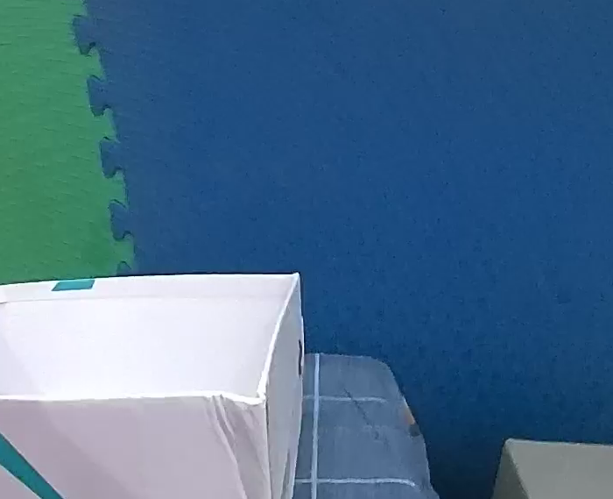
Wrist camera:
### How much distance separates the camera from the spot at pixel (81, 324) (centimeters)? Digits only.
41.0

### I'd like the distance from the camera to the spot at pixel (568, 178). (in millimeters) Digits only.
528

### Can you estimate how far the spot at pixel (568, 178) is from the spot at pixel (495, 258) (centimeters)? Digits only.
12.4

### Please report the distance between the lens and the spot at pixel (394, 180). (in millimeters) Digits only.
551

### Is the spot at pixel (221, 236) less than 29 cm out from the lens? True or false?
false

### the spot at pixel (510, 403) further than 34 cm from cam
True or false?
true

